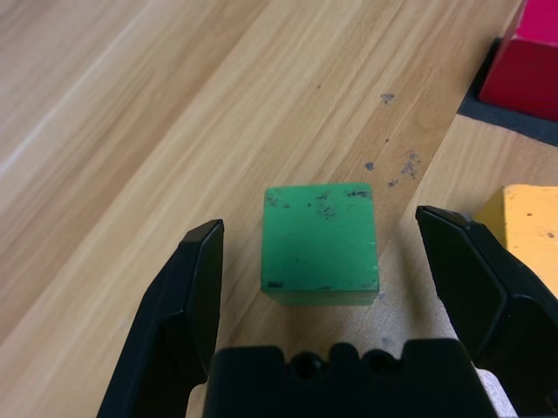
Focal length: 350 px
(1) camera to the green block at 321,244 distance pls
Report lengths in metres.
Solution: Roughly 0.118 metres
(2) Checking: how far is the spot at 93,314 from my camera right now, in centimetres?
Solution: Roughly 16.4 centimetres
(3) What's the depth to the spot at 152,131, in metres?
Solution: Roughly 0.201 metres
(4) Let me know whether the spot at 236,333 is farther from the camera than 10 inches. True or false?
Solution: False
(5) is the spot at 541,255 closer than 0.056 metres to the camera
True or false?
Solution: False
